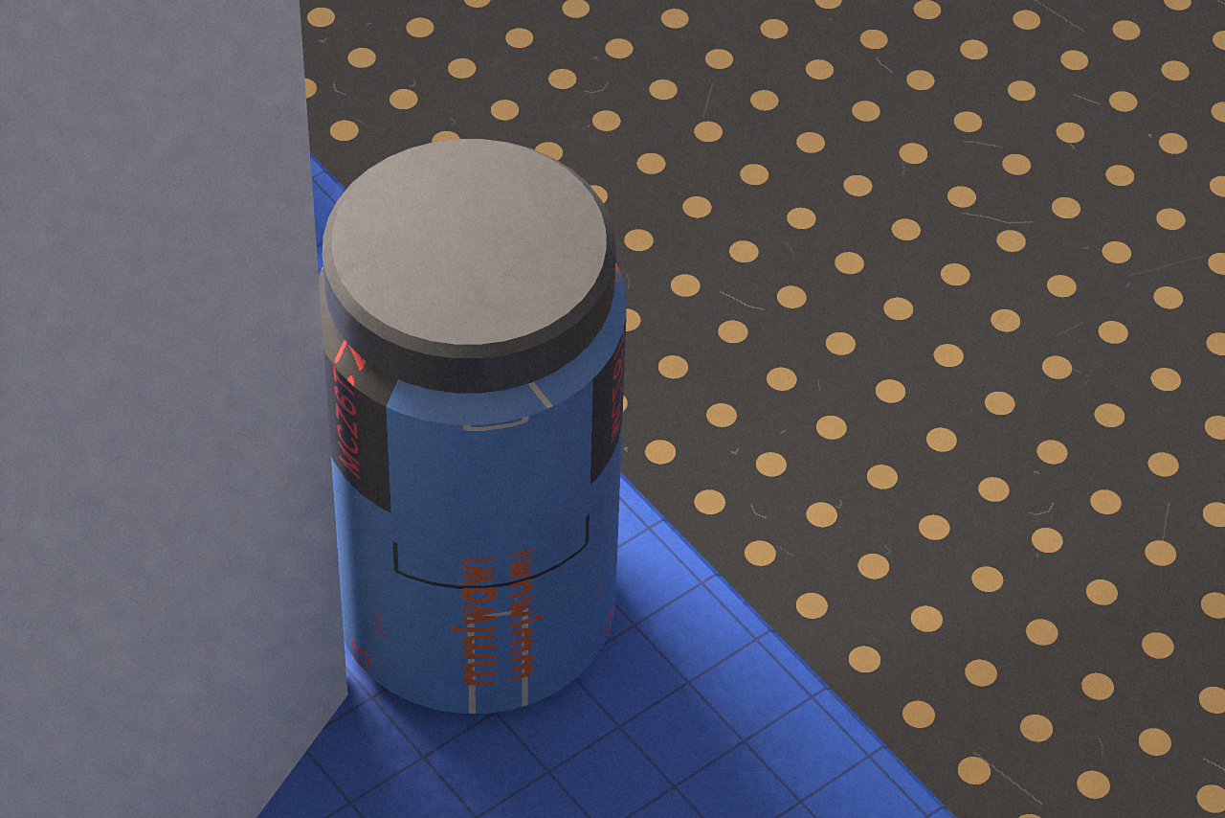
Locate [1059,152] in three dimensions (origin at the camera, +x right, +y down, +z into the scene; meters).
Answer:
(0.267, -0.153, 2.023)

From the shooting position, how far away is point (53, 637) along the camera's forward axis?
24.71 inches

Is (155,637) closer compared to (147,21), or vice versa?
(147,21)

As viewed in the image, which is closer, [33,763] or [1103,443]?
[33,763]

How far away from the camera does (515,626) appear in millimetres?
751

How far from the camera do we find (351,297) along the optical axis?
2.257 ft

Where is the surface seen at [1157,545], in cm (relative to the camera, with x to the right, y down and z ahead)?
(29.6, 7.4, 184.1)

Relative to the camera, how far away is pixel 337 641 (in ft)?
2.508

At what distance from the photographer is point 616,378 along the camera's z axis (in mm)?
717

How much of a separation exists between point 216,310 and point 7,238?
88mm

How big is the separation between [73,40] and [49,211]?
3.1cm

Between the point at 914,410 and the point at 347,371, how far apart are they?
3.995 feet

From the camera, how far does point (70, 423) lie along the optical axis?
59.8cm

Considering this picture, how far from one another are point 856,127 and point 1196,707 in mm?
444

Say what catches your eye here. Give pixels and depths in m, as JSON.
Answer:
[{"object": "jar", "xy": [474, 421], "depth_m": 0.693}]

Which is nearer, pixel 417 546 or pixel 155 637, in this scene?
pixel 155 637

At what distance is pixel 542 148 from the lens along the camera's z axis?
2016mm

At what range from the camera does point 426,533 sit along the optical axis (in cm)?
72.4
